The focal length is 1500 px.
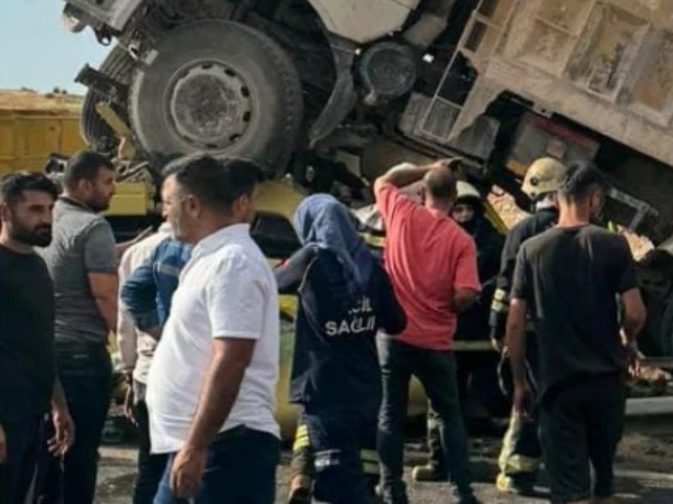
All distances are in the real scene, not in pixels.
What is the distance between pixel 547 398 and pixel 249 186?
5.51 feet

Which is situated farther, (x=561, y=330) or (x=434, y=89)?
(x=434, y=89)

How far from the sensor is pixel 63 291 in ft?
20.1

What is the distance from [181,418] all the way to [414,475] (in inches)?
155

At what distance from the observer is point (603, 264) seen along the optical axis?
17.9ft

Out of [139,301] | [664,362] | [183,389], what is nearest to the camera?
[183,389]

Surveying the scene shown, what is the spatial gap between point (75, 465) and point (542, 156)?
148 inches

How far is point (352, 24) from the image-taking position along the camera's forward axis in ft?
29.6

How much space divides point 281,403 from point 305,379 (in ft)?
6.78

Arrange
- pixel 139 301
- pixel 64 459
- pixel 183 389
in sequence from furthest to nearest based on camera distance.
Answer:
pixel 64 459
pixel 139 301
pixel 183 389

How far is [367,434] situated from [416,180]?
173cm

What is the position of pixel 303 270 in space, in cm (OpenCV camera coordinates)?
(-12, 7, 559)

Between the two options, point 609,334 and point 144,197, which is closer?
point 609,334

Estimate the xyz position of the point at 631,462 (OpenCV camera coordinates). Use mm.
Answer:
(1680, 1204, 8468)

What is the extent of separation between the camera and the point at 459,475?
697 centimetres

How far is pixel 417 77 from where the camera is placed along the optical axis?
925 centimetres

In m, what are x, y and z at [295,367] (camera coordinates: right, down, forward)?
(-0.15, 0.45, 5.85)

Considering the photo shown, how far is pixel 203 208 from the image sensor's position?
14.0 ft

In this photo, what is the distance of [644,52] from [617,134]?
0.51m

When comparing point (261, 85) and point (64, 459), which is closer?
point (64, 459)

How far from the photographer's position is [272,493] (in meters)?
4.27

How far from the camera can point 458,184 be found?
7.64m

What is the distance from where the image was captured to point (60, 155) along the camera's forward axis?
10.9 meters
